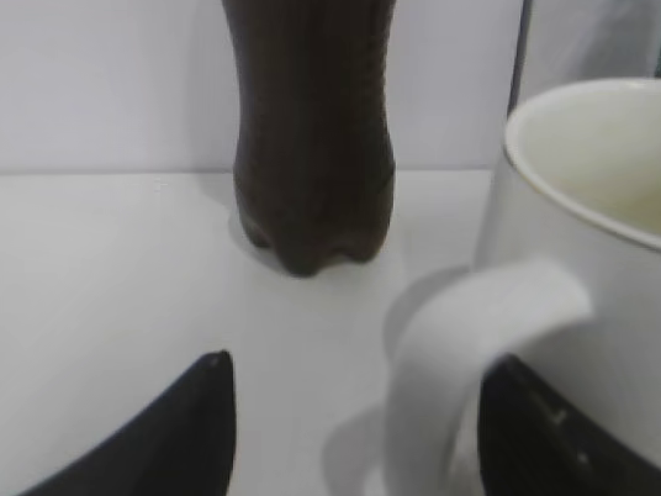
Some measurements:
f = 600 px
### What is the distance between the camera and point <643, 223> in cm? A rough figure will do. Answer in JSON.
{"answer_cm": 15}

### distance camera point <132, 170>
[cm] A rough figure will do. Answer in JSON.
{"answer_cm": 30}

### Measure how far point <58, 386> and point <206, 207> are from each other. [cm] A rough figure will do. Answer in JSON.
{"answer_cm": 11}

